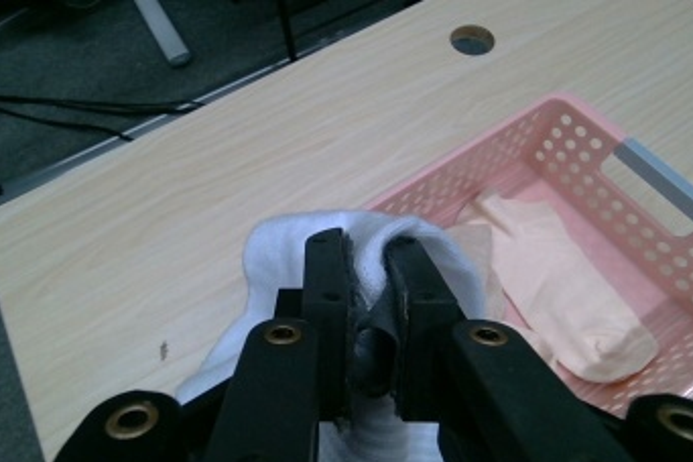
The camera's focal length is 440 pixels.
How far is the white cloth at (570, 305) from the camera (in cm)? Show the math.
Physical size ≈ 17.5 cm
Edge pixels: (484, 195), (626, 376)
Size in the image = √((626 - 484)² + (376 - 195)²) = 230 px
Distance from the camera = focal length × physical size / size in the image = 440 × 17.5 / 230 = 33.5 cm
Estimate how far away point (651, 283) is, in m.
0.36
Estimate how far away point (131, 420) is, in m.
0.06
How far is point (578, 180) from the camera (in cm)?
37.7
